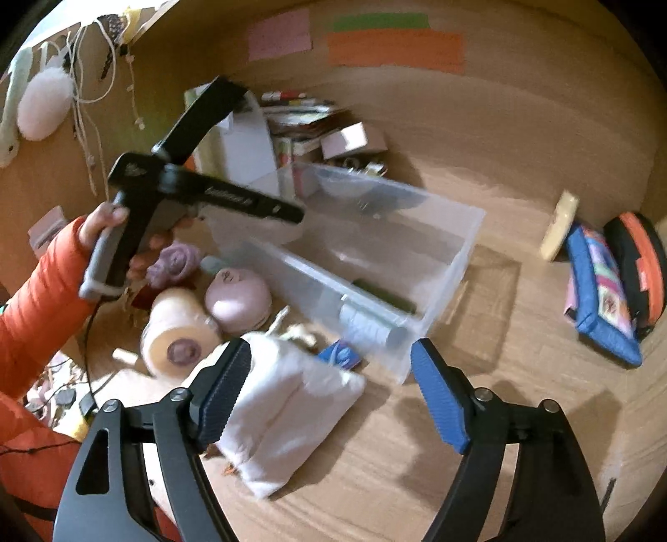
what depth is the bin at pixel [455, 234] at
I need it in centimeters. I'd say 25 centimeters.
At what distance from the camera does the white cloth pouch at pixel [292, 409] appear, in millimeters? Around 141 millimeters.
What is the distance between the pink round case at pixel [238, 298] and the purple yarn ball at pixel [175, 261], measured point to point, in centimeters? ~13 centimeters
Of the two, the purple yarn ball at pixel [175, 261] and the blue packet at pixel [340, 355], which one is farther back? Looks like the purple yarn ball.
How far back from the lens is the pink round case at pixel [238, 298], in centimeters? Depth: 21 centimeters.
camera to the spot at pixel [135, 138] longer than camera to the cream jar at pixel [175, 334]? Yes.
